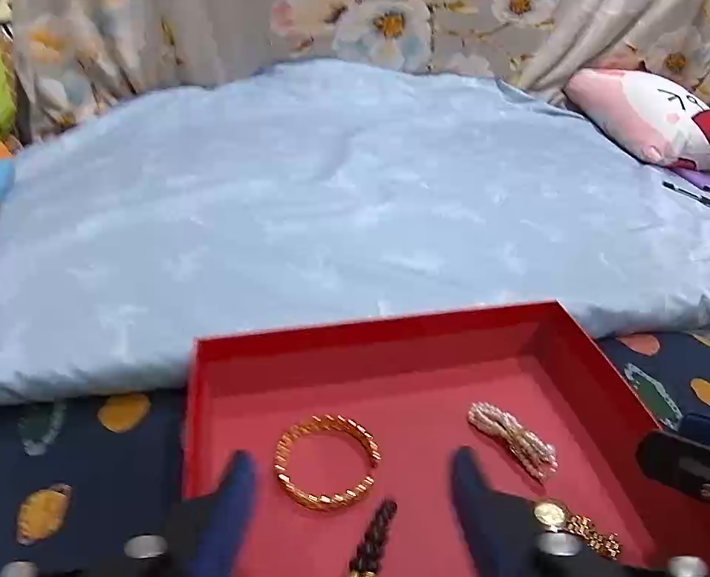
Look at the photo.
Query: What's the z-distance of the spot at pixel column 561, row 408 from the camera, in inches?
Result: Looks like 10.7 in.
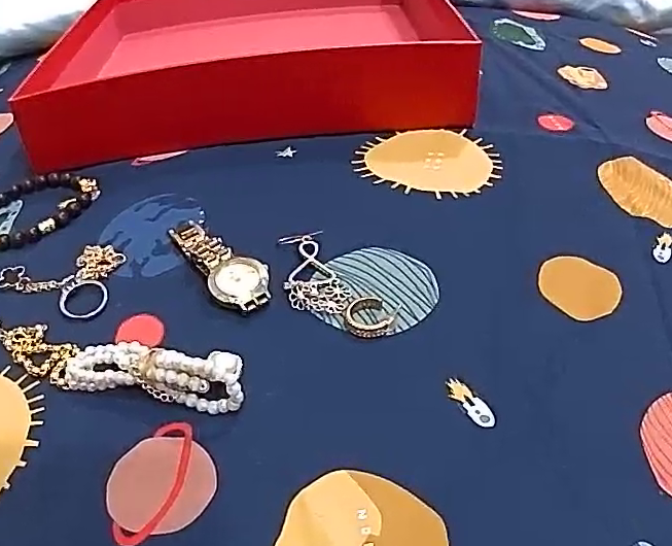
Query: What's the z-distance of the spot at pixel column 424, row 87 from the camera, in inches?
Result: Looks like 12.3 in.
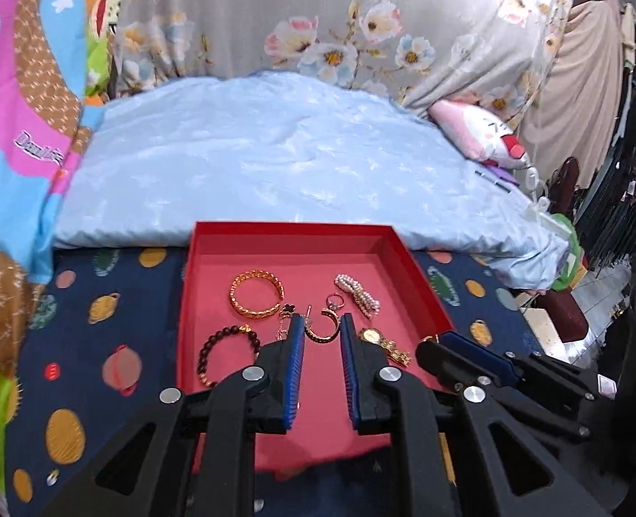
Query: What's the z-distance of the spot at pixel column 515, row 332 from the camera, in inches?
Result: Looks like 12.3 in.
